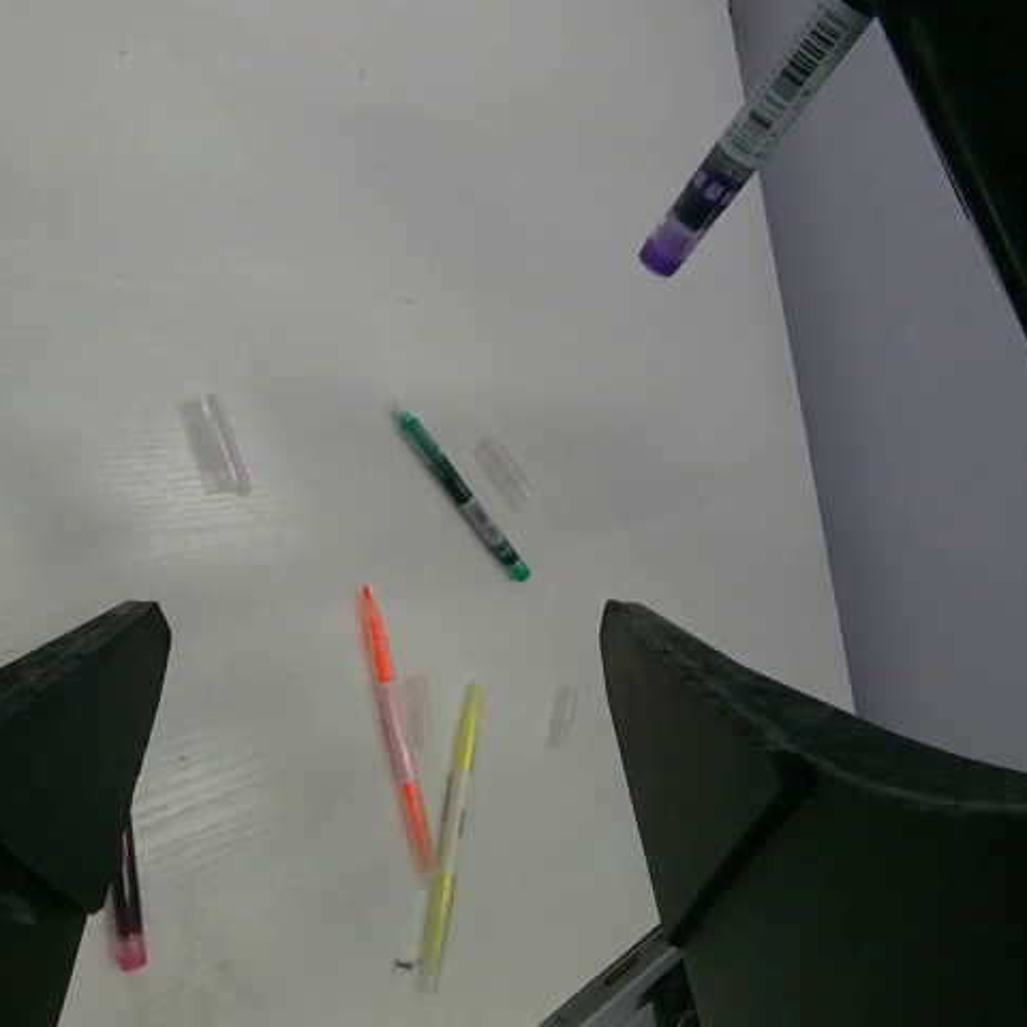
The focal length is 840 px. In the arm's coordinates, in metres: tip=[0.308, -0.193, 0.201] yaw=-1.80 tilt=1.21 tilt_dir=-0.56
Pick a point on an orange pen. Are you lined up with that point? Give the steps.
Orange pen: pixel (396, 730)
Where the gripper would land if lowered vertically: (43, 656)
Gap right in the image ~ 0.162 m
Gap up in the image ~ -0.030 m
Image right, in the arm's axes = (cos(yaw), sin(yaw)) = (cos(-1.80), sin(-1.80)) = (-0.227, -0.974)
Image up, in the arm's axes = (-sin(yaw), cos(yaw)) = (0.974, -0.227)
Move = gap right * image right + gap up * image up = 0.162 * (-0.227, -0.974) + (-0.030) * (0.974, -0.227) = (-0.066, -0.151) m
Goal = tip + move = (0.308, -0.193) + (-0.066, -0.151) = (0.242, -0.344) m
Length of the move = sqrt((-0.066)**2 + (-0.151)**2) = 0.165 m
Lined up (within 0.02 m)? 0.165 >= 0.02, so no
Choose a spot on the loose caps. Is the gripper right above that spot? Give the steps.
Loose caps: pixel (217, 443)
Where the gripper would land if lowered vertically: (43, 656)
Gap right in the image ~ 0.063 m
Gap up in the image ~ 0.090 m
Image right, in the arm's axes = (cos(yaw), sin(yaw)) = (cos(-1.80), sin(-1.80)) = (-0.227, -0.974)
Image up, in the arm's axes = (-sin(yaw), cos(yaw)) = (0.974, -0.227)
Move = gap right * image right + gap up * image up = 0.063 * (-0.227, -0.974) + 0.090 * (0.974, -0.227) = (0.073, -0.082) m
Goal = tip + move = (0.308, -0.193) + (0.073, -0.082) = (0.381, -0.275) m
Length of the move = sqrt(0.073**2 + (-0.082)**2) = 0.110 m
Lined up (within 0.02 m)? 0.110 >= 0.02, so no
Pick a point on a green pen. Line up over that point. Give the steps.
Green pen: pixel (461, 493)
Where the gripper would land if lowered vertically: (43, 656)
Gap right in the image ~ 0.200 m
Gap up in the image ~ 0.088 m
Image right, in the arm's axes = (cos(yaw), sin(yaw)) = (cos(-1.80), sin(-1.80)) = (-0.227, -0.974)
Image up, in the arm's axes = (-sin(yaw), cos(yaw)) = (0.974, -0.227)
Move = gap right * image right + gap up * image up = 0.200 * (-0.227, -0.974) + 0.088 * (0.974, -0.227) = (0.040, -0.215) m
Goal = tip + move = (0.308, -0.193) + (0.040, -0.215) = (0.348, -0.408) m
Length of the move = sqrt(0.040**2 + (-0.215)**2) = 0.219 m
Lined up already (within 0.02 m)? 0.219 >= 0.02, so no
